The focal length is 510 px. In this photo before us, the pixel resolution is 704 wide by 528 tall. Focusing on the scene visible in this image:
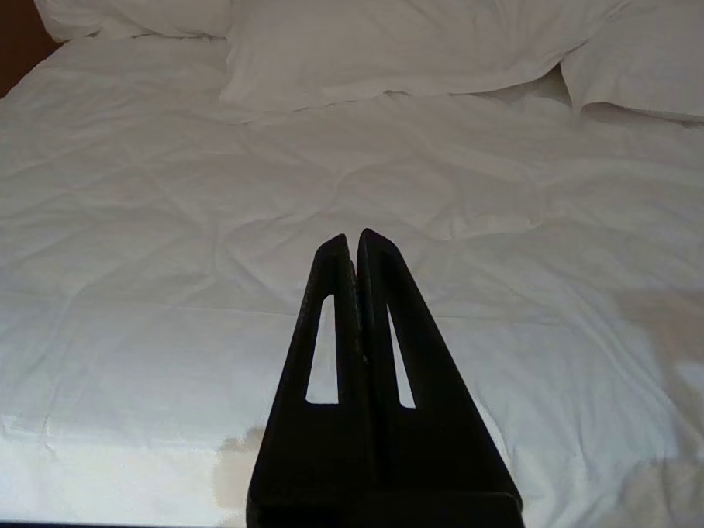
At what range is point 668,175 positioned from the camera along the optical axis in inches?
30.37

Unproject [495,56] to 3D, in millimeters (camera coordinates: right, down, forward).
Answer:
(251, -368, 924)

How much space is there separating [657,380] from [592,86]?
0.517 meters

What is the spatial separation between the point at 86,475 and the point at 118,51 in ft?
3.037

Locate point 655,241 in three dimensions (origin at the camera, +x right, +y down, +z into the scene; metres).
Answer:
(0.378, -0.028, 0.665)

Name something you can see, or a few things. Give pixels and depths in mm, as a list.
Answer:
- bed (83, 219): 657 mm

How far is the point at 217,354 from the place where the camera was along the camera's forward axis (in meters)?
0.513

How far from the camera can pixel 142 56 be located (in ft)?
3.422

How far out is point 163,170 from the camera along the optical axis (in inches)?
29.54

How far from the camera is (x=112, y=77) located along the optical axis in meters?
0.971

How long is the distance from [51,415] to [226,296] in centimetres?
21.3

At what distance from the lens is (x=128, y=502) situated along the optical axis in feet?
1.548

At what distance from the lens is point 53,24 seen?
1.112 m

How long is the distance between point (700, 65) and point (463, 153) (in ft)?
1.308

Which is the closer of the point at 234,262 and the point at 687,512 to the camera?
the point at 687,512

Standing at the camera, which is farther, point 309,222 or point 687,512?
point 309,222

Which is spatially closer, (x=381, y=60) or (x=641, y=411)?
(x=641, y=411)

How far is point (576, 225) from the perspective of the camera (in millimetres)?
685
